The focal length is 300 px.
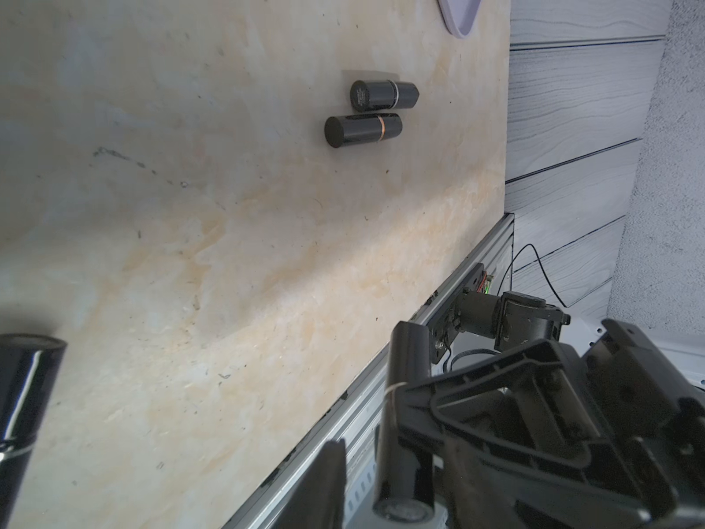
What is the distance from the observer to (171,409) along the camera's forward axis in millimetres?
177

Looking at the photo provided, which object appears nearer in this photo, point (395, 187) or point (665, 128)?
point (395, 187)

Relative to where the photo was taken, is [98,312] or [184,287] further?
[184,287]

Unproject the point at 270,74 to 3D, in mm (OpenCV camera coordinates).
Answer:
(-48, -107, 193)

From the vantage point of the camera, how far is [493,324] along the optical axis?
396mm

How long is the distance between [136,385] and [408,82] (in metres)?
0.292

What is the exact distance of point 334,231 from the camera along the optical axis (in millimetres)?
251

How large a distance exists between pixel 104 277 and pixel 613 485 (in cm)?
21.3

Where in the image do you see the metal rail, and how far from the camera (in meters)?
(365, 403), 0.315 meters

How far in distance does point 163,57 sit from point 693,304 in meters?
1.005

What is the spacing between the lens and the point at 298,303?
0.233m

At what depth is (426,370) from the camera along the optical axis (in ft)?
0.390

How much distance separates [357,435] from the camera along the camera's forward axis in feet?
1.019

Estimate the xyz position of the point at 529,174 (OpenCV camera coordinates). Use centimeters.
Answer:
(39.5, -18.7, 62.5)

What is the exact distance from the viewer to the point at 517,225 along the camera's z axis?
0.697 m

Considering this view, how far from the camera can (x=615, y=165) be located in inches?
22.67

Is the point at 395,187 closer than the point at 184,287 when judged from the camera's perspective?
No

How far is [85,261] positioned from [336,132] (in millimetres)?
159
